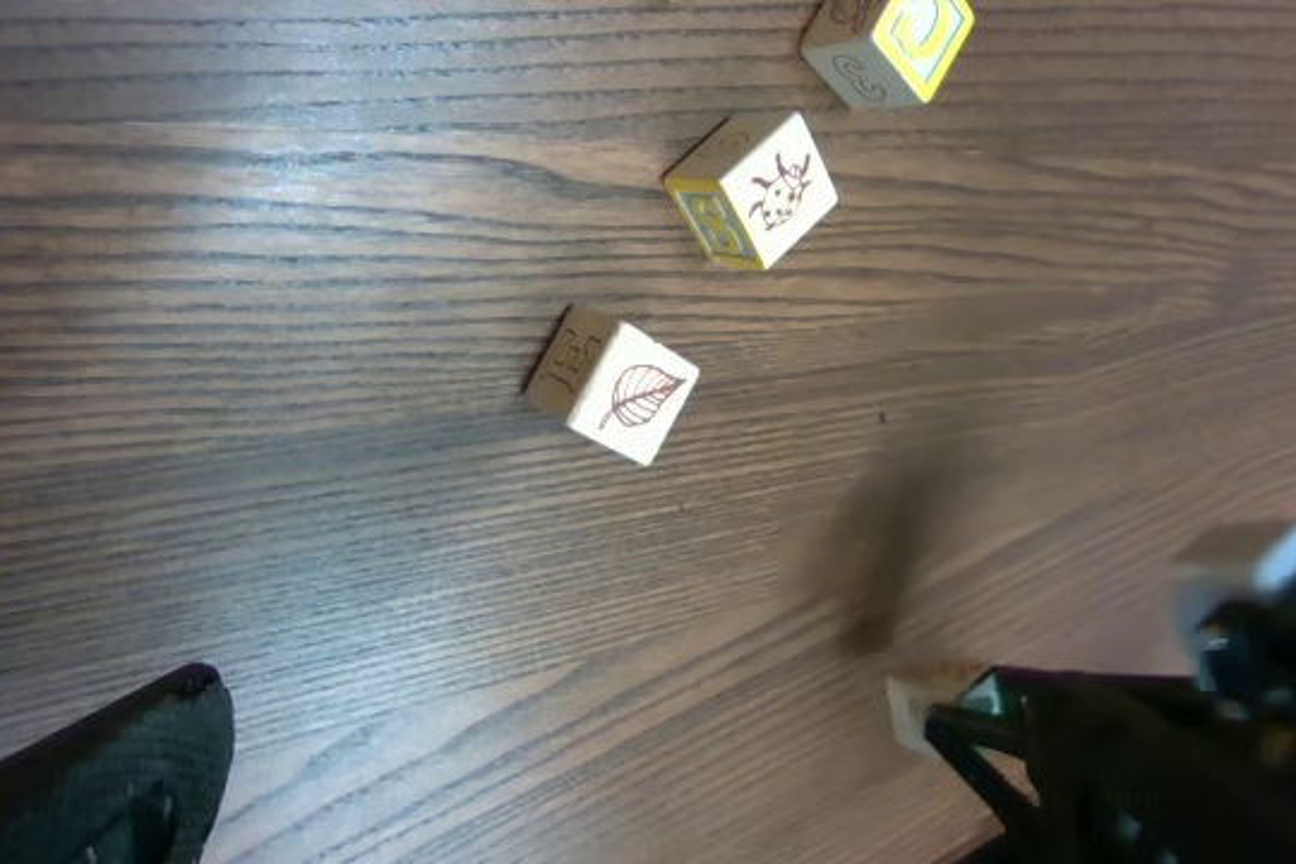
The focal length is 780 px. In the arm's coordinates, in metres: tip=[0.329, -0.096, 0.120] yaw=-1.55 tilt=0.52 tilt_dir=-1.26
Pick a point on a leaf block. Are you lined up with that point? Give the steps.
Leaf block: at (630, 394)
Where the gripper would land: (384, 424)
Error right in the image ≈ 0.056 m
Error up in the image ≈ 0.008 m
Image right, in the arm's axes = (cos(yaw), sin(yaw)) = (cos(-1.55), sin(-1.55)) = (0.021, -1.000)
Image up, in the arm's axes = (-sin(yaw), cos(yaw)) = (1.000, 0.021)
Move = error right · image right + error up · image up = 0.056 · (0.021, -1.000) + 0.008 · (1.000, 0.021) = (0.009, -0.056) m
Target = tip + move = (0.329, -0.096) + (0.009, -0.056) = (0.338, -0.152) m
Distance to move = √(0.009² + (-0.056)²) = 0.057 m
Lined up (within 0.02 m)? 0.057 ≥ 0.02, so no
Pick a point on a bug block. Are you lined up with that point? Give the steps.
Bug block: at (757, 186)
Where the gripper would land: (384, 424)
Error right in the image ≈ 0.093 m
Error up in the image ≈ 0.060 m
Image right, in the arm's axes = (cos(yaw), sin(yaw)) = (cos(-1.55), sin(-1.55)) = (0.021, -1.000)
Image up, in the arm's axes = (-sin(yaw), cos(yaw)) = (1.000, 0.021)
Move = error right · image right + error up · image up = 0.093 · (0.021, -1.000) + 0.060 · (1.000, 0.021) = (0.062, -0.092) m
Target = tip + move = (0.329, -0.096) + (0.062, -0.092) = (0.391, -0.188) m
Distance to move = √(0.062² + (-0.092)²) = 0.111 m
Lined up (within 0.02 m)? 0.111 ≥ 0.02, so no
